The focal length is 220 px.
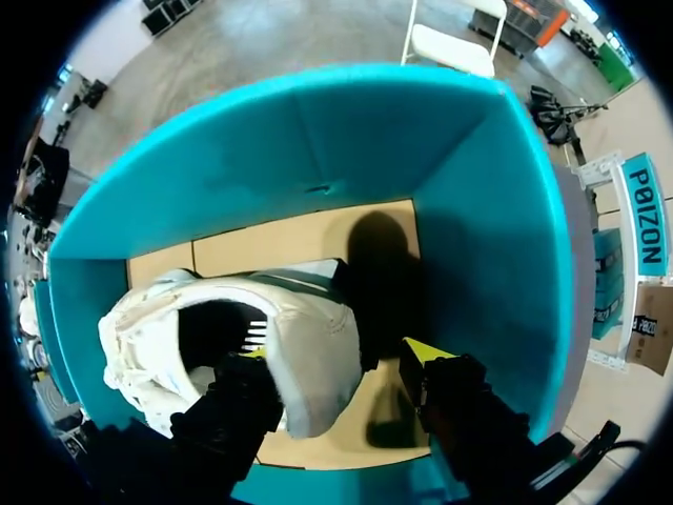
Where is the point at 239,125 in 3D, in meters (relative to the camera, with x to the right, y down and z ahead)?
(-0.035, -0.042, 0.054)

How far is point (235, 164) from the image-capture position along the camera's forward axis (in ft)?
0.25

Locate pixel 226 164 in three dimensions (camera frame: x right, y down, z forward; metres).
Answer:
(-0.051, -0.038, 0.074)

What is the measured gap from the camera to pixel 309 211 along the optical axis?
0.567 feet

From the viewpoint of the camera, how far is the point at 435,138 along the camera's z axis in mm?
79

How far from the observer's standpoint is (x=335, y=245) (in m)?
0.18

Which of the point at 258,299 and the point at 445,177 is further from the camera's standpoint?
the point at 445,177

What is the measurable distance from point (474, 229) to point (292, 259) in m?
0.14

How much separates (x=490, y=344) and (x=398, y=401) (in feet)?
0.43

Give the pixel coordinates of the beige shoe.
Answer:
(310, 363)

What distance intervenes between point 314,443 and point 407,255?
217mm

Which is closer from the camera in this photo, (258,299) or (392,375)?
(258,299)

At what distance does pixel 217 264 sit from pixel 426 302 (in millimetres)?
189

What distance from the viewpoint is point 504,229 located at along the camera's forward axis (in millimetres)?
69

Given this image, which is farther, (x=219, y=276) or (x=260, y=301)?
(x=219, y=276)

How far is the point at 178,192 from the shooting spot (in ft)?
0.27

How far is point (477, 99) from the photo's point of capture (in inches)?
1.97

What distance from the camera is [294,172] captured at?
9.7 centimetres
